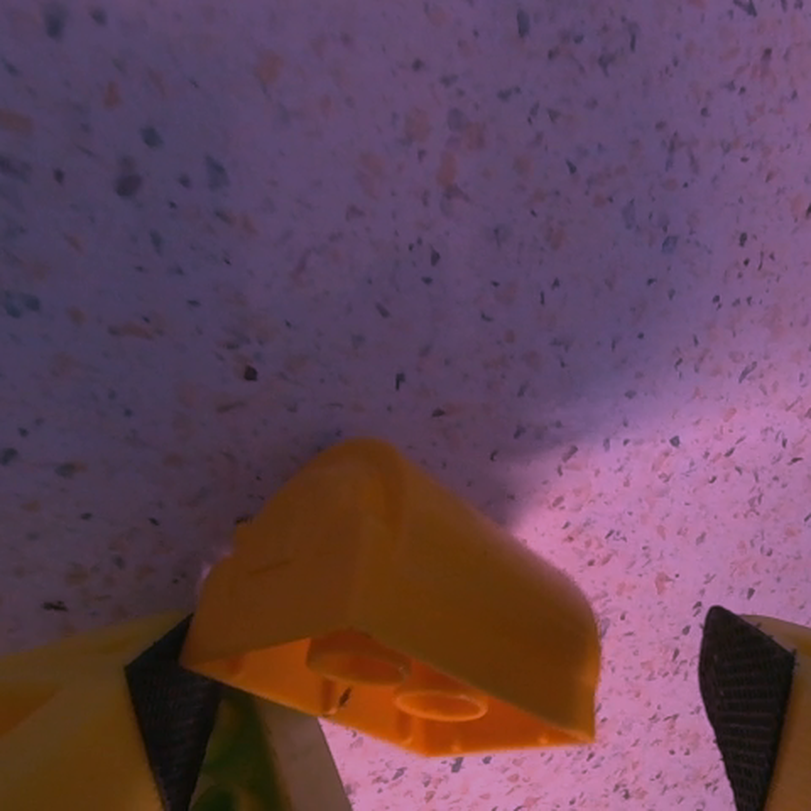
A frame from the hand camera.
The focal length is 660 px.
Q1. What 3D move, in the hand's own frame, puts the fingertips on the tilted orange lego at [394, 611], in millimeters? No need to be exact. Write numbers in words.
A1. left seven millimetres, then up twenty-two millimetres, then back sixteen millimetres

